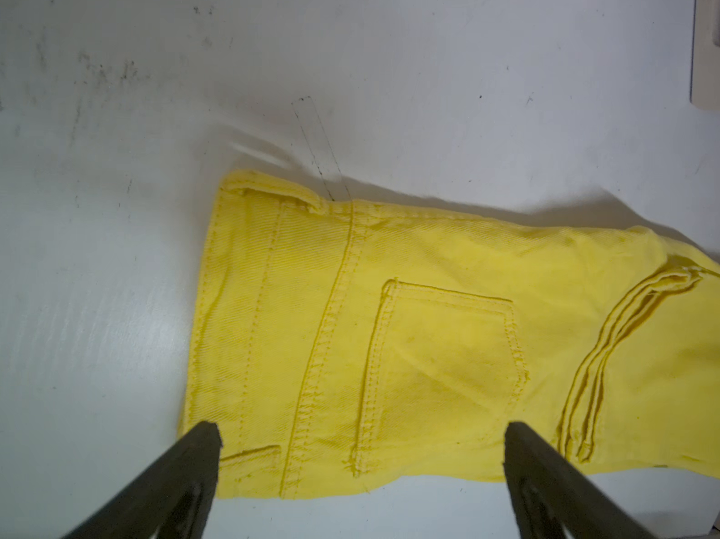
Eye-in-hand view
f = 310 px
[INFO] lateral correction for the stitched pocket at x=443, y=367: right
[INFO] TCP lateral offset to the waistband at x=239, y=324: 0.068 meters to the left
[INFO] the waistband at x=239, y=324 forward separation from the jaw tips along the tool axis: 0.074 meters
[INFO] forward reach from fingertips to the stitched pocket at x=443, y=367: 0.099 meters
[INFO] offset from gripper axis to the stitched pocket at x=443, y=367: 0.056 meters to the right, 0.069 meters down
